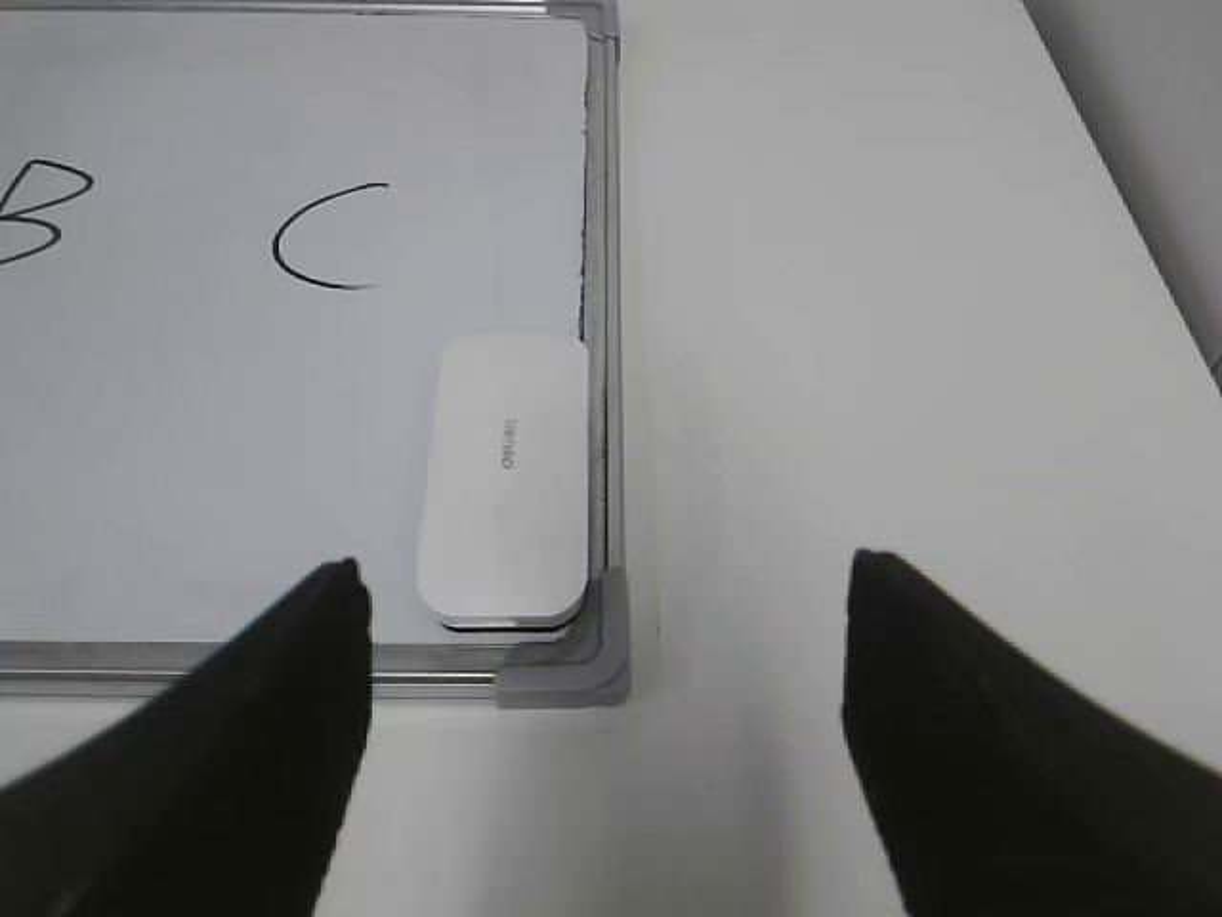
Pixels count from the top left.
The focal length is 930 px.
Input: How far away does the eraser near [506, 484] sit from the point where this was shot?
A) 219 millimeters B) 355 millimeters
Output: B)
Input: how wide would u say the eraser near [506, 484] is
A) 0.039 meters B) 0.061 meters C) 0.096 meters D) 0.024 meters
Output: B)
